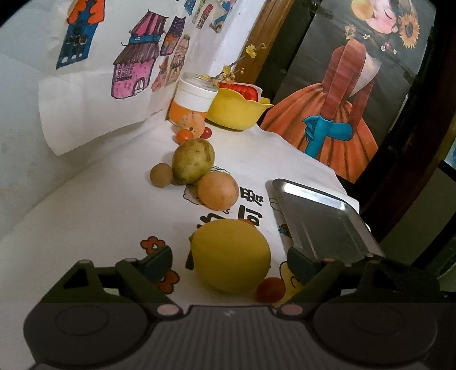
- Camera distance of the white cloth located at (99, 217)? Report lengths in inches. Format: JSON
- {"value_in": 6.5}
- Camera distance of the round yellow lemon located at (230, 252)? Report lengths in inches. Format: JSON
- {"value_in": 5.6}
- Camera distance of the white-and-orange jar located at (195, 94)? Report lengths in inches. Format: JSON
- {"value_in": 14.5}
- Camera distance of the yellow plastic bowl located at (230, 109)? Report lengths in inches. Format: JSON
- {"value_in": 18.0}
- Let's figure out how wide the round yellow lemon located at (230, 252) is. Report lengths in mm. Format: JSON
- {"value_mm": 56}
